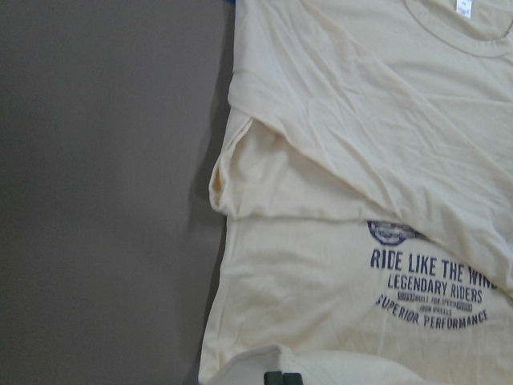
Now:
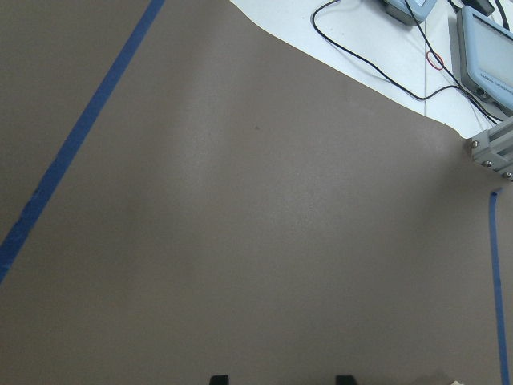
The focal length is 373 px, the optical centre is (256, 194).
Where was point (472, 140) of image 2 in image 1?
out of view
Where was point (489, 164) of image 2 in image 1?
out of view
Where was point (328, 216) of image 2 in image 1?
out of view
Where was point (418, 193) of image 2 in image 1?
out of view
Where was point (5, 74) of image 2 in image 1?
out of view
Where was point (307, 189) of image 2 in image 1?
out of view
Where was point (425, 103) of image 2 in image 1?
out of view
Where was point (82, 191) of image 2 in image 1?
out of view
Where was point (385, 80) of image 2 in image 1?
out of view
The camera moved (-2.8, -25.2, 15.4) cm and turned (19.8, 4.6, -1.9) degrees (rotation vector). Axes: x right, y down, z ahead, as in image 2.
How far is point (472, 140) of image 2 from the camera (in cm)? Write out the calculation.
Same point in image 1: out of view, so can't triangulate
Estimated depth ≈ 42.7 cm
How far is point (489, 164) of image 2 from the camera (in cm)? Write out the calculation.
Same point in image 1: out of view, so can't triangulate
Estimated depth ≈ 41.6 cm
